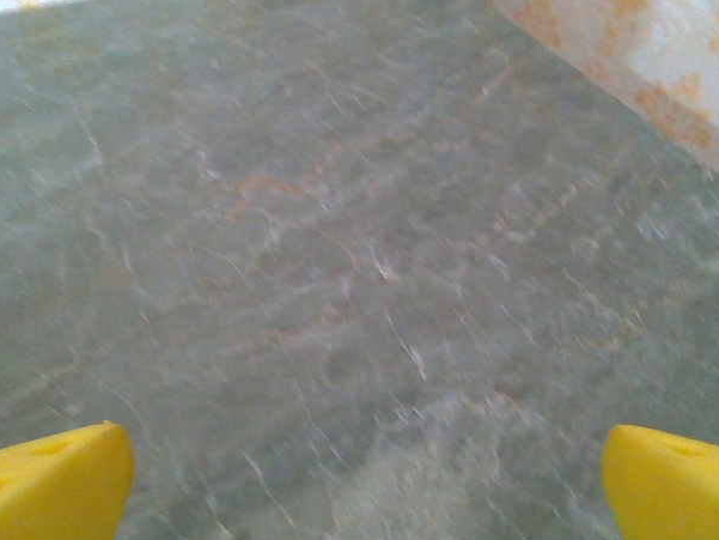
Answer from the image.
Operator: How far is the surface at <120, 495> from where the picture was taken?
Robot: 3.6 in
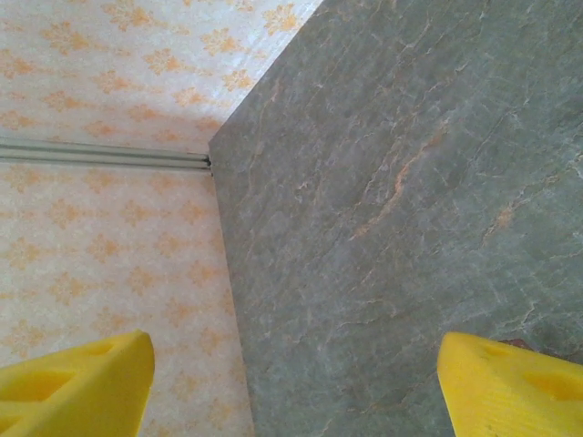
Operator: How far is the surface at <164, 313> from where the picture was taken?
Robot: 28.1 in
